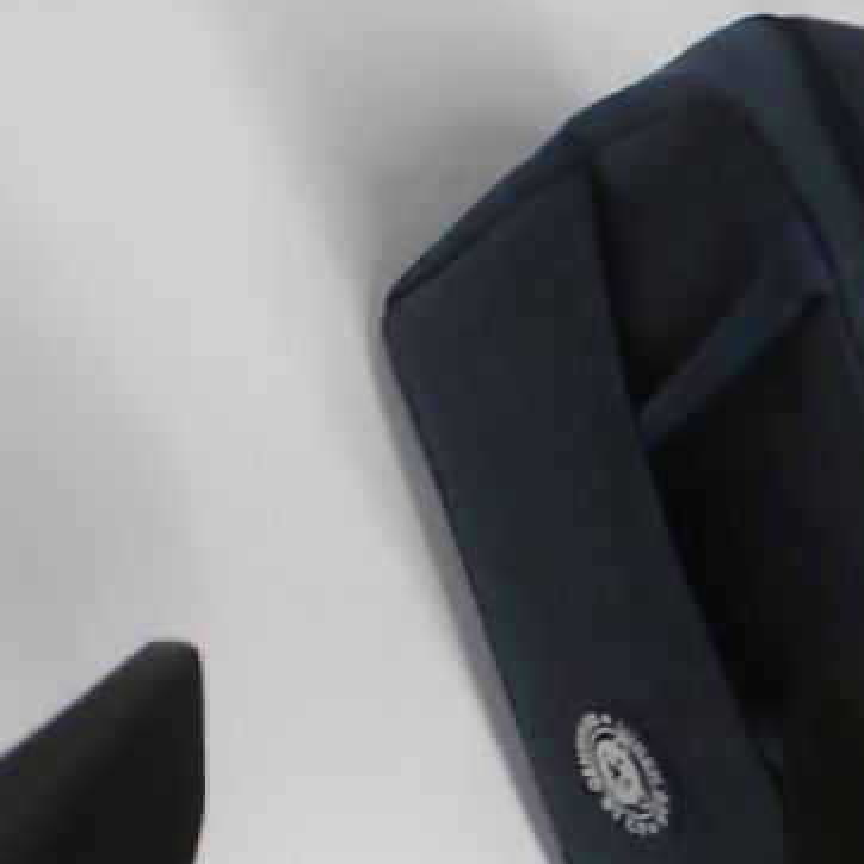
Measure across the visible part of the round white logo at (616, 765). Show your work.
True size ≈ 3.7 cm
Endpoints: (583, 715), (661, 832)
Size in the image = sqrt((661 - 583)^2 + (832 - 715)^2) = 141 px
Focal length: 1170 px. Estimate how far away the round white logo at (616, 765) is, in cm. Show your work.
Distance = focal length * true size / size in the image = 1170 * 3.7 / 141 = 30.7 cm
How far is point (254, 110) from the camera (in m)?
0.423
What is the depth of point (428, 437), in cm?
38.9
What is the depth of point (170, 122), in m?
0.414
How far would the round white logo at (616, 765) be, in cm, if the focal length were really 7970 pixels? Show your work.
Distance = focal length * true size / size in the image = 7970 * 3.7 / 141 = 209.1 cm
